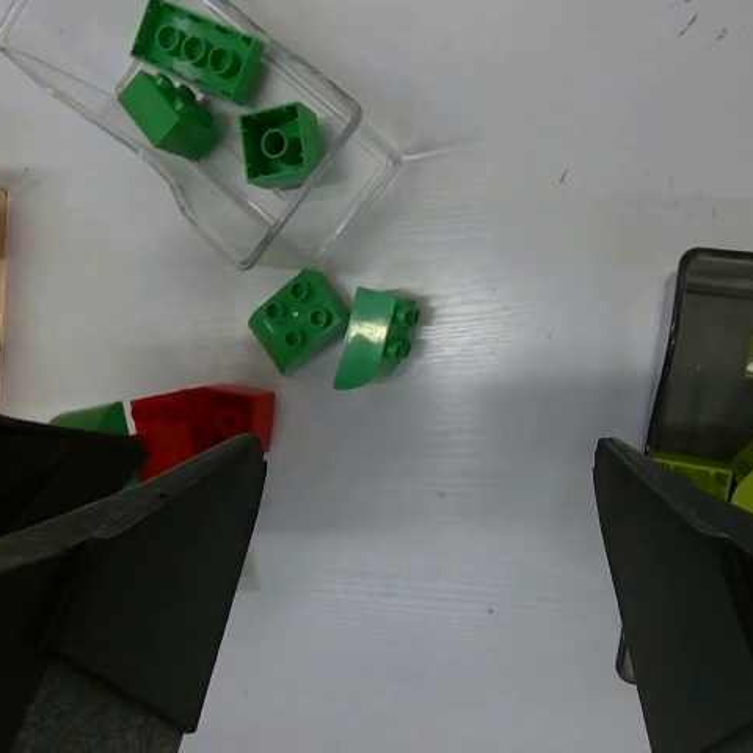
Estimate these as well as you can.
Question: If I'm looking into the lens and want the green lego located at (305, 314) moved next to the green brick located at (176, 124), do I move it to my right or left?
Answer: Right

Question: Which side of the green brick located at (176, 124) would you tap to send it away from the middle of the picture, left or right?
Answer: Right

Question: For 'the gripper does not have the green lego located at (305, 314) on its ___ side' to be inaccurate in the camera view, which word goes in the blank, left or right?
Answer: Left

